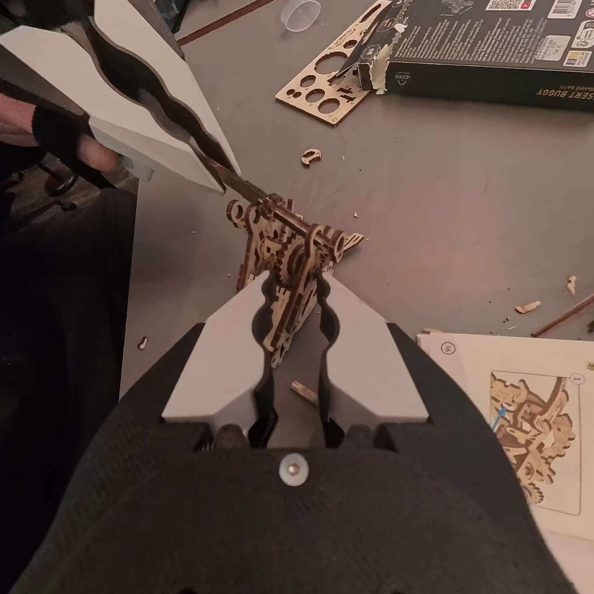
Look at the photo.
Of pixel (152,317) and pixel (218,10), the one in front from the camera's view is pixel (152,317).
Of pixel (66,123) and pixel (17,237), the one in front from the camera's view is pixel (66,123).
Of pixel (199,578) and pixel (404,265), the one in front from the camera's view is pixel (199,578).
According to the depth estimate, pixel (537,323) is 14.3 centimetres from the camera.
